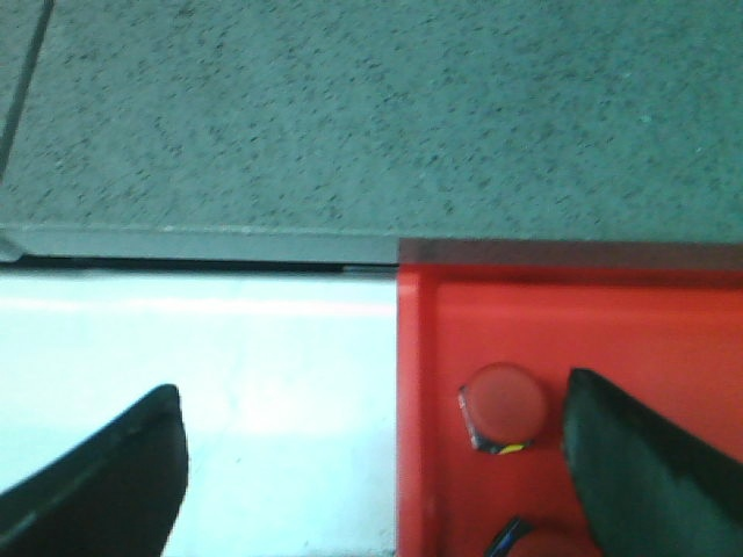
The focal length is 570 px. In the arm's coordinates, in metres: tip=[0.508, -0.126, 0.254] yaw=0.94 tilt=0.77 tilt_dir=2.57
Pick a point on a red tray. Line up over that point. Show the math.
Red tray: at (656, 331)
Going straight down, the gripper lands at: (403, 479)
Gap right in the picture ≈ 0.155 m
Gap up in the picture ≈ 0.084 m
Picture right, in the arm's axes = (cos(yaw), sin(yaw)) = (cos(0.94), sin(0.94)) = (0.590, 0.808)
Picture up, in the arm's axes = (-sin(yaw), cos(yaw)) = (-0.808, 0.590)
Move = gap right × picture right + gap up × picture up = 0.155 × (0.590, 0.808) + 0.084 × (-0.808, 0.590) = (0.024, 0.175) m
Target = tip + move = (0.508, -0.126) + (0.024, 0.175) = (0.532, 0.049) m
Distance to move = √(0.024² + 0.175²) = 0.177 m
Lined up to begin with (within 0.02 m)? 0.177 ≥ 0.02, so no
